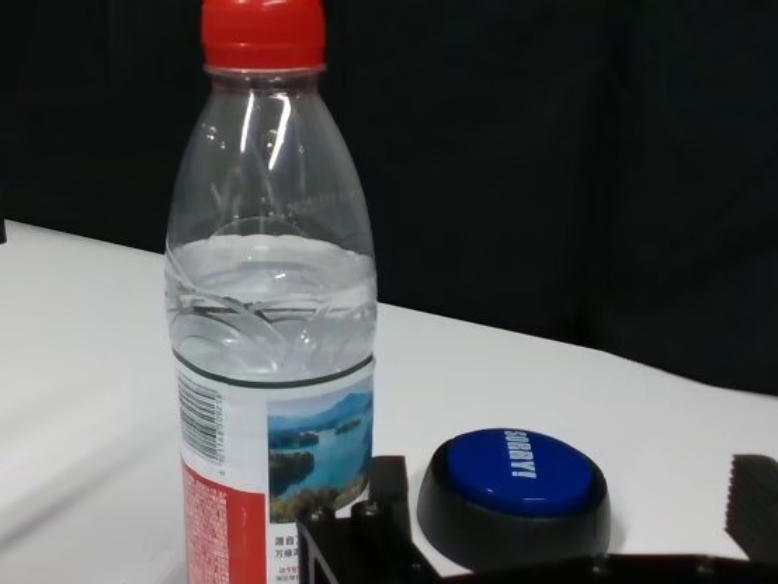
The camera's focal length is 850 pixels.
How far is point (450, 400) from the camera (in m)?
0.521
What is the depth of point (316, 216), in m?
0.230
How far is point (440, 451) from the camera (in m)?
0.398
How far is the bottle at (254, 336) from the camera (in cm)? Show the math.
Physical size ≈ 5.9 cm
Edges: (170, 336), (374, 336)
Apparent size = 374 − 170 = 204 px
Depth = focal length × physical size / apparent size = 850 × 5.9 / 204 = 24.6 cm
